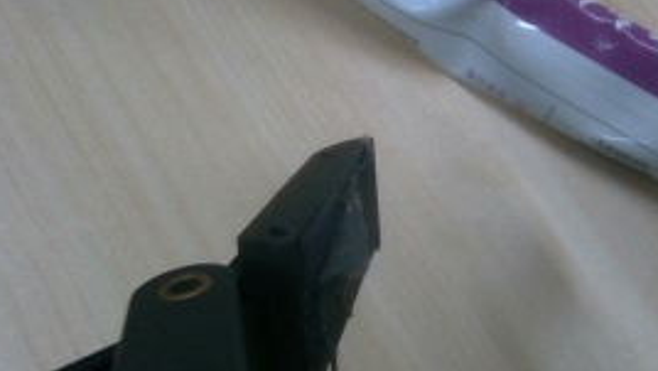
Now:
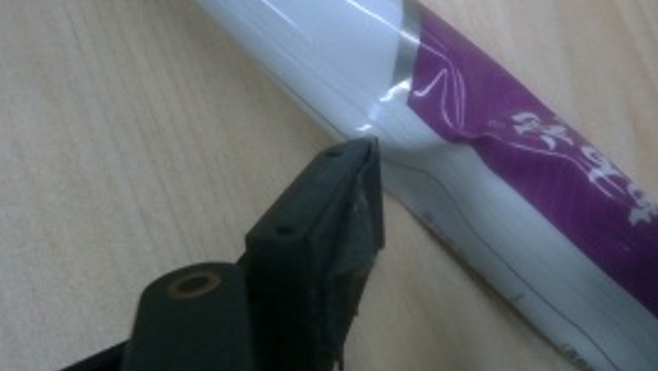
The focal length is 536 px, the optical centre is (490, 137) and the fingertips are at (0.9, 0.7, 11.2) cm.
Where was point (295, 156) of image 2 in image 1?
[362, 54]
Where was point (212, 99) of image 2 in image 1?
[294, 26]
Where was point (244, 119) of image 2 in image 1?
[320, 36]
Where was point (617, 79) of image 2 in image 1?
out of view
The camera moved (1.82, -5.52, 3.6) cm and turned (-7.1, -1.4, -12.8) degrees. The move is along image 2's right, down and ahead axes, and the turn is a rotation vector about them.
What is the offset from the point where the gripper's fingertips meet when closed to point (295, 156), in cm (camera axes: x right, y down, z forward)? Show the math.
Match in image 1: (362, 54)
Lens distortion: small
Corrected for the turn = (362, 54) rotated by (7.1, 1.4, 12.8) degrees = (402, -40)
Parallax in y = -40 − 156 = -196 px
Pixels from centre = -40 − 137 = -177 px
Depth = (focal length × move down − pixels from centre × move ahead) ÷ parallax = (536 × (-5.52) − (-177) × 3.6) ÷ (-196) = (-2958.72 − (-637.2)) ÷ (-196) = -2321.52 ÷ (-196) = 11.8 cm
Right of the camera = (x − centre x) × depth ÷ focal length = (295 − 490) × 11.8 ÷ 536 = -4.3 cm
Down from the camera = (y − centre y) × depth ÷ focal length = (156 − 137) × 11.8 ÷ 536 = 0.4 cm
From the fingertips = (right, down, depth) − fingertips = (-4.3, 0.4, 11.8) − (0.9, 0.7, 11.2) = (-5.2, -0.3, 0.6) cm
Between the fingers? no
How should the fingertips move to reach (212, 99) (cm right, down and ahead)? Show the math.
Match in image 1: (294, 26)
Lens distortion: small
Corrected for the turn = (294, 26) rotated by (7.1, 1.4, 12.8) degrees = (339, -85)
Parallax in y = -85 − 99 = -184 px
Pixels from centre = -85 − 137 = -222 px
Depth = (focal length × move down − pixels from centre × move ahead) ÷ parallax = (536 × (-5.52) − (-222) × 3.6) ÷ (-184) = (-2958.72 − (-799.2)) ÷ (-184) = -2159.52 ÷ (-184) = 11.7 cm
Right of the camera = (x − centre x) × depth ÷ focal length = (212 − 490) × 11.7 ÷ 536 = -6.1 cm
Down from the camera = (y − centre y) × depth ÷ focal length = (99 − 137) × 11.7 ÷ 536 = -0.8 cm
From the fingertips = (right, down, depth) − fingertips = (-6.1, -0.8, 11.7) − (0.9, 0.7, 11.2) = (-7.0, -1.5, 0.5) cm
Between the fingers? no
